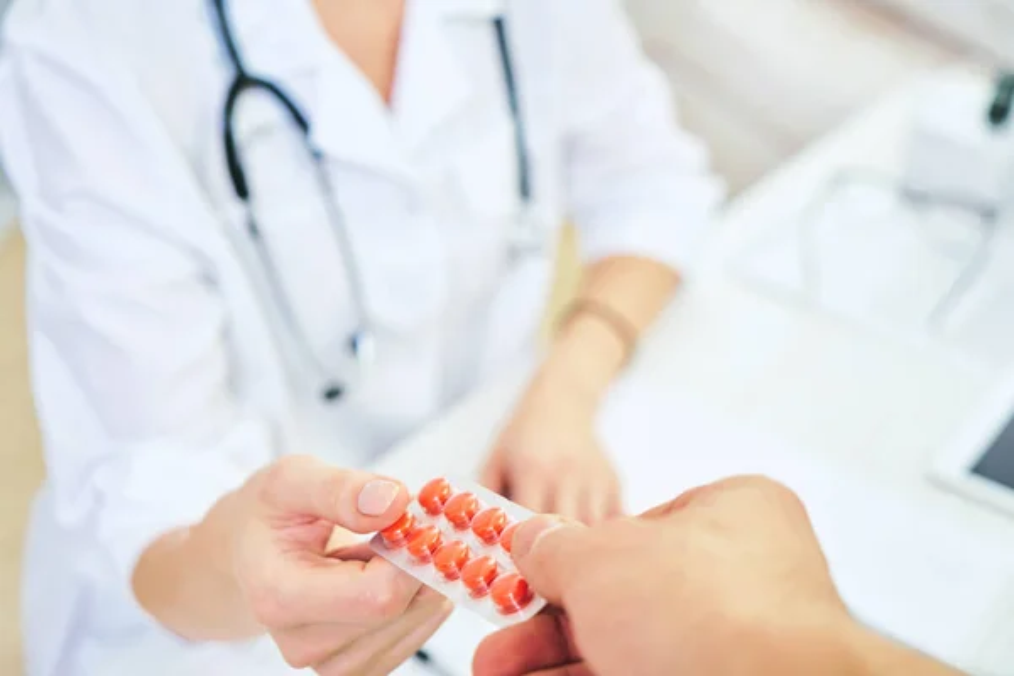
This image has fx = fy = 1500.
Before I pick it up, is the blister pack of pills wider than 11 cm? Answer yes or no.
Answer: No.
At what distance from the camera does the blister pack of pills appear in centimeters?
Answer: 65.2
